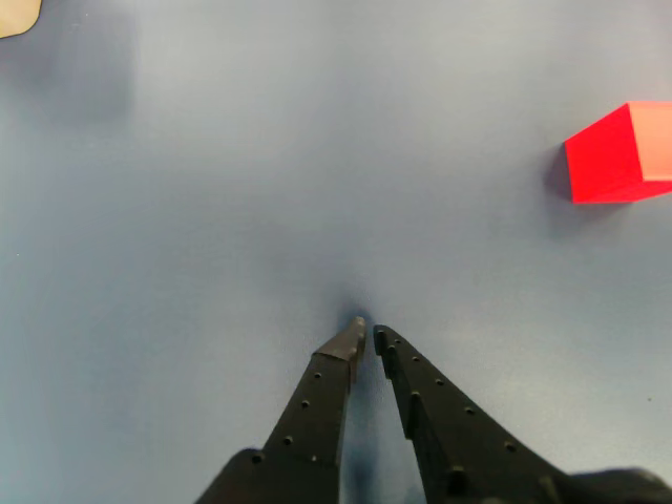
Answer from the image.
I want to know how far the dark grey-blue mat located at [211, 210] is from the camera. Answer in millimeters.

162 millimeters

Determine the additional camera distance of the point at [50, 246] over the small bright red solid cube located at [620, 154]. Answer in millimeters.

45 millimeters

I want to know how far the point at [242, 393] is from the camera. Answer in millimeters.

148 millimeters

